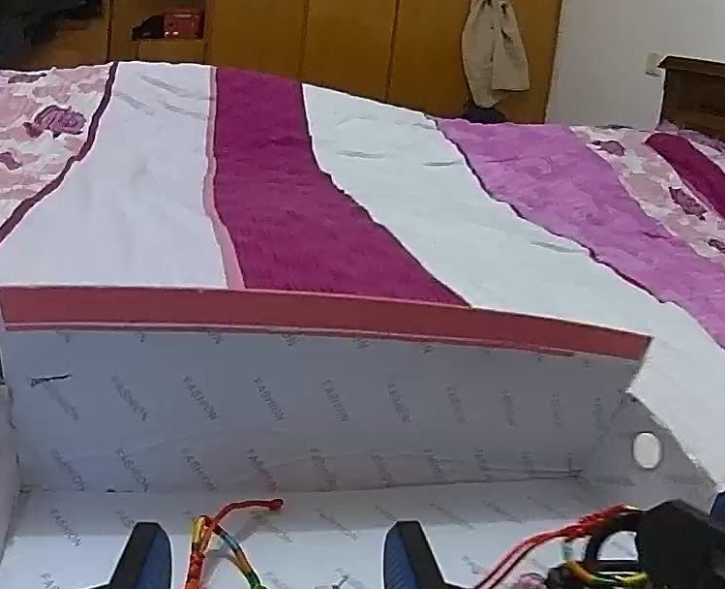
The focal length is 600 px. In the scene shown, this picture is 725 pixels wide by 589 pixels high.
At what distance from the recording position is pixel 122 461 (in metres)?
0.209

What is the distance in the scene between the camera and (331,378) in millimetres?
221

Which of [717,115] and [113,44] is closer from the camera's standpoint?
[717,115]

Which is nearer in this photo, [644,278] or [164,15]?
[644,278]

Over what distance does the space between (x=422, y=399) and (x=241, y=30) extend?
245.5 centimetres

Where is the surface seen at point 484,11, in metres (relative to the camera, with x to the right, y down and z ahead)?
(0.583, -1.291, 2.450)

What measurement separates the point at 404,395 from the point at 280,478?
61 millimetres

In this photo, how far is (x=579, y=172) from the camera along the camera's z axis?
1180mm

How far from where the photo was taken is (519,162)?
1135 millimetres

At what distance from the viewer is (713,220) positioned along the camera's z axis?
121.4cm

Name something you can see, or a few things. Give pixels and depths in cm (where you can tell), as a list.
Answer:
- bed [377,185]
- beige garment [493,43]: 249.8 cm

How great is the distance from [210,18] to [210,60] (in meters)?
0.188

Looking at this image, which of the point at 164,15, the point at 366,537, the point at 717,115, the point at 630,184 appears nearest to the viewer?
the point at 366,537

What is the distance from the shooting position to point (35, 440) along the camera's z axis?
19.3 centimetres

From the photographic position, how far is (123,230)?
49.8 cm

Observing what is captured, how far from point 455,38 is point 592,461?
2.602 metres

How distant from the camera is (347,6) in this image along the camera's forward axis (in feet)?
7.821

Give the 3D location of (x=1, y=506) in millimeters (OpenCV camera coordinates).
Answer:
(-126, 71, 170)
